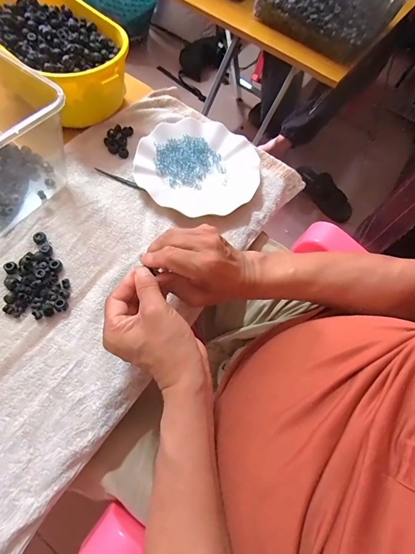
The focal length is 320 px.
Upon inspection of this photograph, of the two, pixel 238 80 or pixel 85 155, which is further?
pixel 238 80

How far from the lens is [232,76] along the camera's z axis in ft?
4.253

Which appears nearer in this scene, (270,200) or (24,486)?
(24,486)

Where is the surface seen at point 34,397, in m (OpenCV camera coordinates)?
(-0.181, 0.126, 0.332)

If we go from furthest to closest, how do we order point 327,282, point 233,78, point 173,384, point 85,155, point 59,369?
point 233,78 → point 85,155 → point 327,282 → point 59,369 → point 173,384

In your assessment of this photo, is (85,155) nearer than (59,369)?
No

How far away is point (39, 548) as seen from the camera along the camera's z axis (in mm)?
659

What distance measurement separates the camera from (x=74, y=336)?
0.361m

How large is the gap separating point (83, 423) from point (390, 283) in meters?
0.370

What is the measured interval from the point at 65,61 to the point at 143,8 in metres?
1.152

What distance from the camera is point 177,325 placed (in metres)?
0.295

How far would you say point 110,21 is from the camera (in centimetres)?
45.8

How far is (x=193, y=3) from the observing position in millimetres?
724

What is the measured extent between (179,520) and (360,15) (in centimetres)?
93.9

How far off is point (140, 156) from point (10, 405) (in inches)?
13.92

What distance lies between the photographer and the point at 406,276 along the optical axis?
1.279 ft

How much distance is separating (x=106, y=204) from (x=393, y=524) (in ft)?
1.390

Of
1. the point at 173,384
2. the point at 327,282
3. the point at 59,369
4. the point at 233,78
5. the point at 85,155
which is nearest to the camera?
the point at 173,384

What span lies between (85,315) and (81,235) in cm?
11.4

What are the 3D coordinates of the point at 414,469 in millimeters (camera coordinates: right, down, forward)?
(129, 120, 217)

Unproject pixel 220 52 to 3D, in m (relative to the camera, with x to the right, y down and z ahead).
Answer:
(0.055, -0.991, 1.379)

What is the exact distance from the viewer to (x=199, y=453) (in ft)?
0.896

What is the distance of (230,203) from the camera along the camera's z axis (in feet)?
1.516
